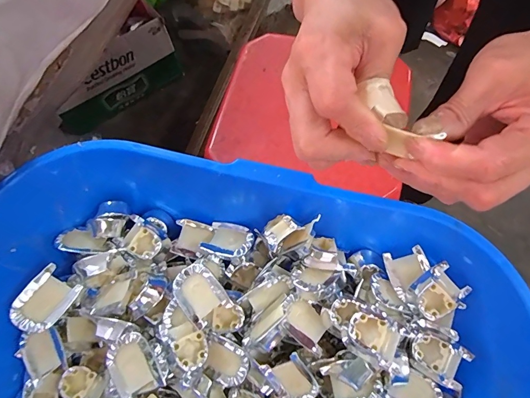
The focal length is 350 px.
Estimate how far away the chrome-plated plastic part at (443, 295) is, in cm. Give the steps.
Edge pixels: (408, 304), (448, 264)
Physical size ≈ 5.2 cm
Size in pixels = √((448 − 408)² + (304 − 264)²) = 57 px
Depth = focal length × physical size ÷ size in pixels = 350 × 5.2 ÷ 57 = 31.9 cm
